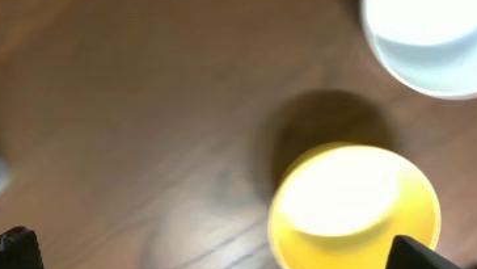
Setting something down next to the white cup located at <463, 7> but not between the white cup located at <463, 7> and the yellow cup located at <355, 198>, which side of the white cup located at <463, 7> should it go, left or right? right
After a top-bottom mirror of this image, would the yellow cup located at <355, 198> sit in the left or right half? right
Which sideways error, right or left from the camera's view, does the white cup located at <463, 7> have when the gripper is the reference? right
